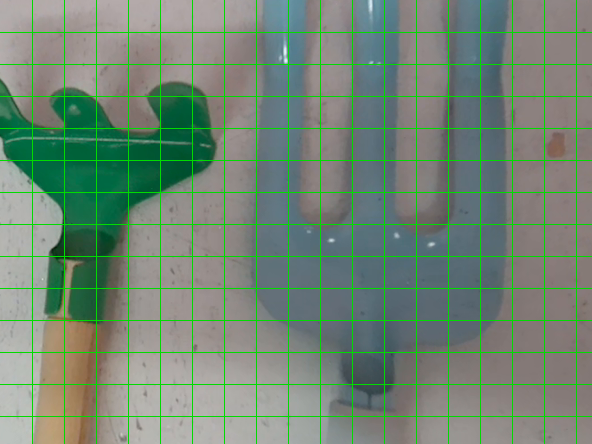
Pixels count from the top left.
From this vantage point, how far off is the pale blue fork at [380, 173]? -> 7.4 in
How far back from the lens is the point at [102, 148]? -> 7.0 in
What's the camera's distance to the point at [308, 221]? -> 7.4 in
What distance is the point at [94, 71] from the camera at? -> 7.7 in
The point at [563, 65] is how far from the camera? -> 7.9 in
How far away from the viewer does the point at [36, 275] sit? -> 7.3 in
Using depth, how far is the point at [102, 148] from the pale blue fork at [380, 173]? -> 3.2 in
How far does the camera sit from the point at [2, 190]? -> 7.4 in
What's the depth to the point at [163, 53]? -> 7.7 in
